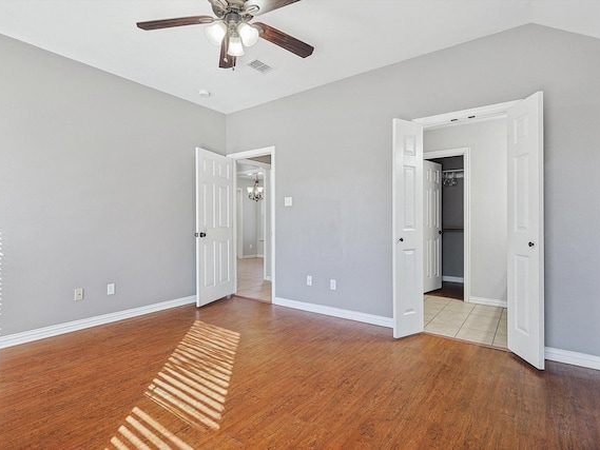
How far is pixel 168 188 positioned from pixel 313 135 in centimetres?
204

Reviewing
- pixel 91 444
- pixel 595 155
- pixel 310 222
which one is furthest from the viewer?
pixel 310 222

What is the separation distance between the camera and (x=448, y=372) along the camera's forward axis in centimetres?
247

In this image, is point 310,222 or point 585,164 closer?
point 585,164

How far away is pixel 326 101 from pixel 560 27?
7.30 ft

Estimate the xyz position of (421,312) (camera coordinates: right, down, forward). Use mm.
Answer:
(1242, 900, 3332)

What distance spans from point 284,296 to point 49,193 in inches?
115

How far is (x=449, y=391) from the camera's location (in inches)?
86.8

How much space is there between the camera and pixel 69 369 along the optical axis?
2.49m

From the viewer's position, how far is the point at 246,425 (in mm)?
1826

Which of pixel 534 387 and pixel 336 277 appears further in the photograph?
pixel 336 277

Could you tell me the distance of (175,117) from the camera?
14.2ft

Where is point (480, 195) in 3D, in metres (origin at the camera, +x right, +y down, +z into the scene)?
(2.52, -0.41, 4.57)

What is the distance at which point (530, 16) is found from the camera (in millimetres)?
2658

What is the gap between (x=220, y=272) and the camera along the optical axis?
4.63 metres

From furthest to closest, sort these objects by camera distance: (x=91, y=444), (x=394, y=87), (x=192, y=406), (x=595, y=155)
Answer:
(x=394, y=87)
(x=595, y=155)
(x=192, y=406)
(x=91, y=444)

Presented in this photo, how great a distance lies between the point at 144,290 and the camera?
156 inches

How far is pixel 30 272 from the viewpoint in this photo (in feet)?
9.95

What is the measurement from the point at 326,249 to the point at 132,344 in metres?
2.32

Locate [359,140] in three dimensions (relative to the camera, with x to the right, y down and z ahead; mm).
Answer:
(681, -978, 3741)

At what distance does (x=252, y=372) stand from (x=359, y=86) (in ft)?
10.5

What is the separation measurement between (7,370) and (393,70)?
4455 millimetres

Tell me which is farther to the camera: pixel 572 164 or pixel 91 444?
pixel 572 164
